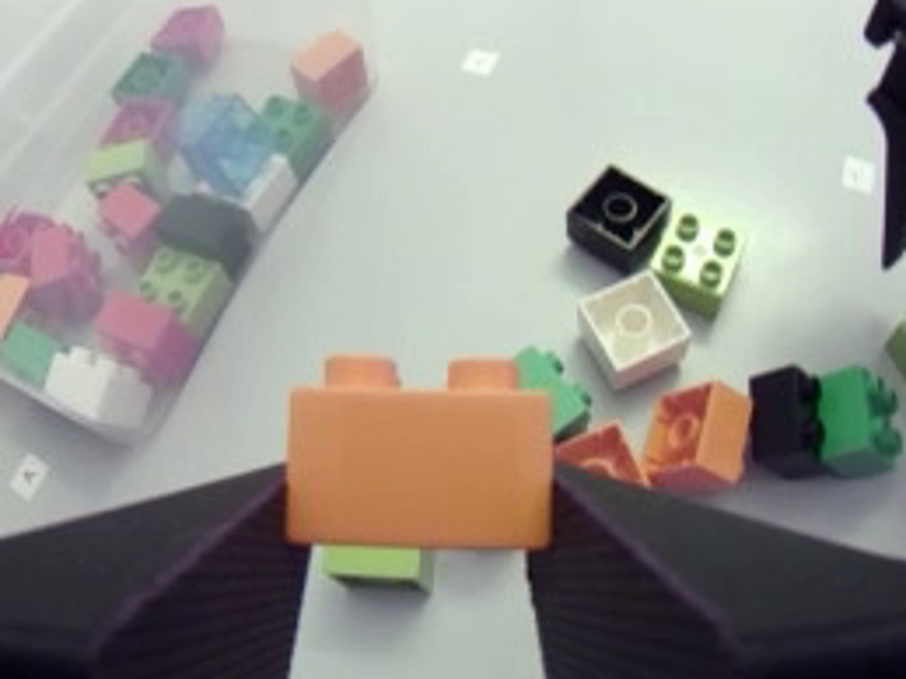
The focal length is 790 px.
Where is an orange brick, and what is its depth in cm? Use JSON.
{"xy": [421, 456], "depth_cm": 9.3}
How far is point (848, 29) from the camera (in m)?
0.371
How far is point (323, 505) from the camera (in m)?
0.092
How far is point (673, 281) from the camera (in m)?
0.293
